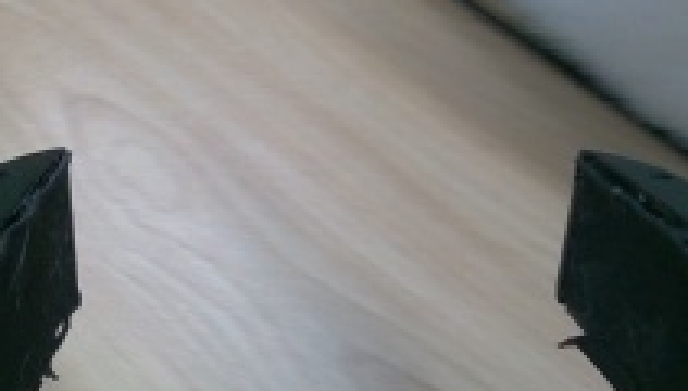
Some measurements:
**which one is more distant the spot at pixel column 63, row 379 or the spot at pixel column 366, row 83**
The spot at pixel column 366, row 83.

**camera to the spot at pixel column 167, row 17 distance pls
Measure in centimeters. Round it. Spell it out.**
Twenty centimetres.

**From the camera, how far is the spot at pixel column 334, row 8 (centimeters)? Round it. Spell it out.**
Twenty centimetres.

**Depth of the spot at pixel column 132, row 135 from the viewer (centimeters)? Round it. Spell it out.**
Eighteen centimetres.

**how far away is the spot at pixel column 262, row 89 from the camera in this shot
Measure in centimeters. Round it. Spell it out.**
Nineteen centimetres.

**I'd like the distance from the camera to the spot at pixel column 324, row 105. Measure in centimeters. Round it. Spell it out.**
Nineteen centimetres.

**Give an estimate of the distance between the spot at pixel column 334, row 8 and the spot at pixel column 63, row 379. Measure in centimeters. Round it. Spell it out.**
Twelve centimetres.

